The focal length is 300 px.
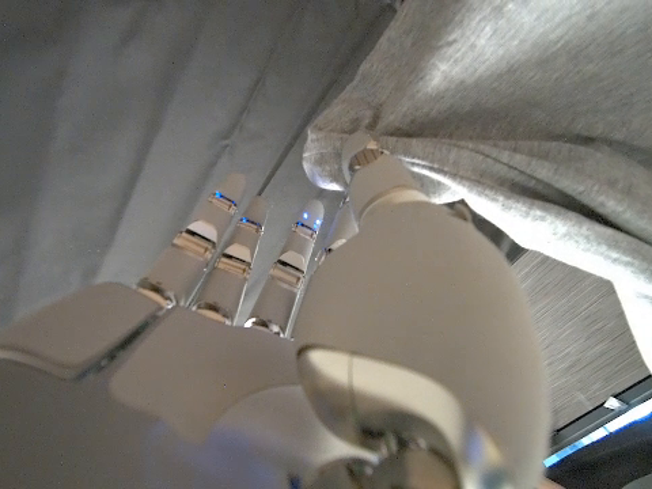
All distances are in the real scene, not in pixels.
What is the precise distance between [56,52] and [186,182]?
0.193 m

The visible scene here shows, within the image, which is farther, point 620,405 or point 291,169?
point 620,405

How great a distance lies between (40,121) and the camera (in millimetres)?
321

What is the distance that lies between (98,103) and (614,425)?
196.3cm

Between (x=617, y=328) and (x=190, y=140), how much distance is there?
75.57 inches

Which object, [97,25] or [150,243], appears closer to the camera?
[97,25]

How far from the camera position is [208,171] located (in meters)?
0.440

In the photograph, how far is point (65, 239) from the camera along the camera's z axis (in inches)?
15.91

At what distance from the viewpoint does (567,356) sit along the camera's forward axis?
156.0 cm

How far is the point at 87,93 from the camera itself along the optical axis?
32.7 centimetres

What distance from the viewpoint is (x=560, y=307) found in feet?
5.336

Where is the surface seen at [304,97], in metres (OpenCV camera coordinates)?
(-0.033, -0.198, 0.441)

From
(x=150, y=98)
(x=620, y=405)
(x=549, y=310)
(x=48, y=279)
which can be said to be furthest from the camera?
(x=549, y=310)

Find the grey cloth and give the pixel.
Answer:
(564, 122)

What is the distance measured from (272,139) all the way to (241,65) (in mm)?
101

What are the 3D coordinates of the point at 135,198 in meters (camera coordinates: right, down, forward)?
(-0.285, -0.063, 0.415)

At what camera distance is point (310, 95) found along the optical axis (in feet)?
1.455

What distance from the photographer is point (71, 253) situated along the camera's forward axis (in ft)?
1.372
